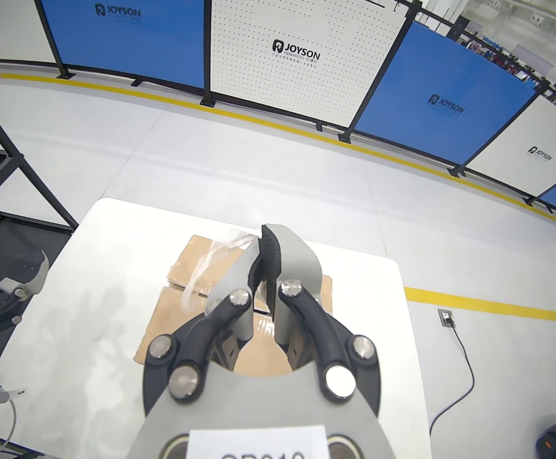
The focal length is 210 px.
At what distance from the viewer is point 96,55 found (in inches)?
69.42

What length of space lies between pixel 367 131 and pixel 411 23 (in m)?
0.967

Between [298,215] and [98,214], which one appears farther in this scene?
[298,215]

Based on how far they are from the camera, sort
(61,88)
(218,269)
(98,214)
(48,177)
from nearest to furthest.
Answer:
1. (218,269)
2. (98,214)
3. (48,177)
4. (61,88)

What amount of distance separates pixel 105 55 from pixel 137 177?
1.462 meters

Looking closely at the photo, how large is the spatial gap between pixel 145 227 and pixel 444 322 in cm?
175.7

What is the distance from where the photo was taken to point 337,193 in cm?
178.9

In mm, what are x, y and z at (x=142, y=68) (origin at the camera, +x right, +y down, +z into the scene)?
(-1248, -1559, 1873)

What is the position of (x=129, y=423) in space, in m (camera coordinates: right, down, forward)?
(-0.269, 0.356, 0.372)

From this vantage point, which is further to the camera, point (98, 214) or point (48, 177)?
point (48, 177)

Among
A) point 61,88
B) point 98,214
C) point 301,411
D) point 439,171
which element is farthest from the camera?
point 439,171

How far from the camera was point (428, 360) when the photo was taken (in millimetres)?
1178

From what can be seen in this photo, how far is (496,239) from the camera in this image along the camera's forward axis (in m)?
1.925

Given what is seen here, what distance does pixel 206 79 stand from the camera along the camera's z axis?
1.938 metres

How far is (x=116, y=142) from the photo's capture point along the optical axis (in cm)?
155.5

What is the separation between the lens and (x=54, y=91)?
67.69 inches

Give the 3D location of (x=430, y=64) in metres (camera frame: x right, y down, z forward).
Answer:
(1.353, -1.441, 1.642)

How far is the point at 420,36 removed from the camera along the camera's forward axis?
1.496 meters

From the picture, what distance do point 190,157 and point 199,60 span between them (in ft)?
3.248

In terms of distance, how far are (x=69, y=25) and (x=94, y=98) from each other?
66.0cm

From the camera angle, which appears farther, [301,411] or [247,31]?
[247,31]

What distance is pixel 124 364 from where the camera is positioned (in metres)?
0.422

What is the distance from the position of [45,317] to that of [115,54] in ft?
8.069
